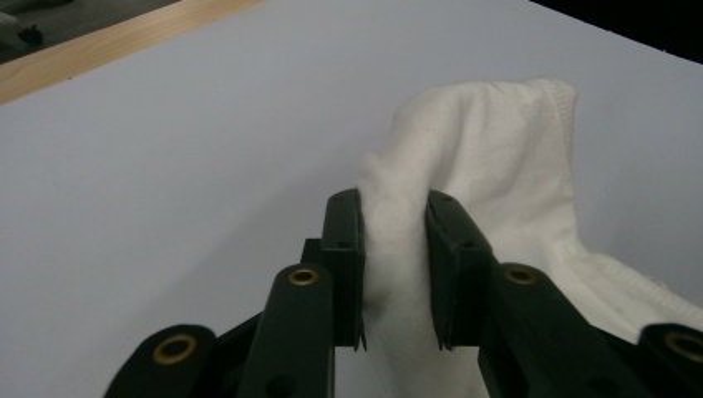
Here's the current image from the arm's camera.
**Question:** So how far is the spot at (355, 378) from the cloth at pixel (463, 166), in mm? Answer in JSON.
**Answer:** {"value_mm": 107}

**Question:** Need the closer of the spot at (541, 256) and the cloth at pixel (463, 166) to the camera. Answer in JSON.
**Answer:** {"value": "cloth at pixel (463, 166)"}

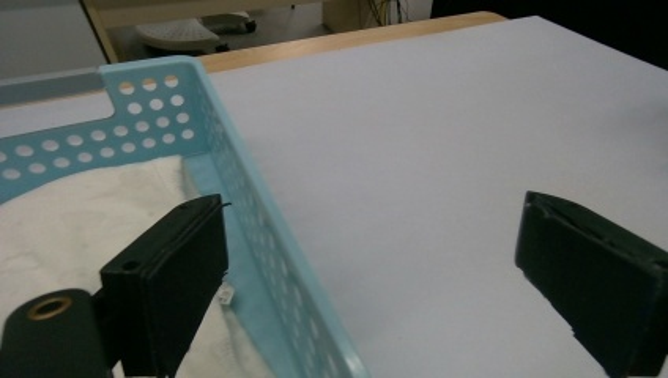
**Question:** So how far is the spot at (161, 87) from the white cloth at pixel (63, 229), in mm? Answer in JSON.
**Answer:** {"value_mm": 119}

**Question:** Need the closer of the spot at (21, 74) and the white cloth at pixel (63, 229) to the camera. Answer in JSON.
**Answer:** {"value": "white cloth at pixel (63, 229)"}

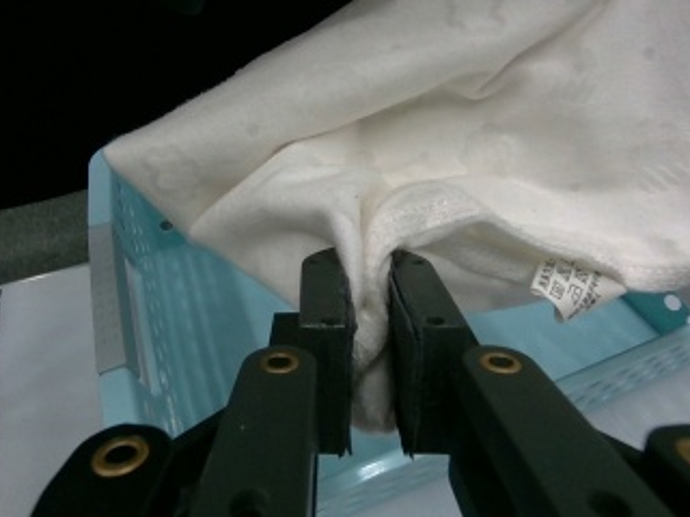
**Question:** So how far is the spot at (378, 138) from the small sewn label at pixel (572, 289), in mm? Answer in JSON.
**Answer:** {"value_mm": 62}

**Question:** Need the closer of the spot at (231, 369) and the small sewn label at pixel (572, 289) to the camera. Answer in JSON.
**Answer:** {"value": "small sewn label at pixel (572, 289)"}

